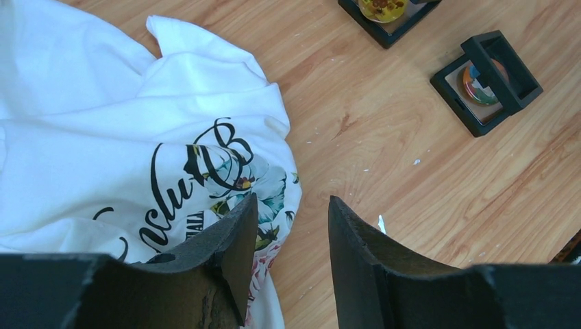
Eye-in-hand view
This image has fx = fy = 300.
the spot at pixel (14, 172) depth from viewpoint (metres) ... 0.15
farther object (the spot at pixel (419, 286) | the spot at pixel (414, 47)) ... spot at pixel (414, 47)
the spot at pixel (88, 59) range from camera (metres) ... 0.25
range to the spot at pixel (114, 199) (metres) ... 0.17
the spot at pixel (220, 128) compared to the spot at pixel (309, 82), nearer ... spot at pixel (220, 128)
line length the spot at pixel (14, 172) to the spot at pixel (88, 59) (metres) ... 0.14
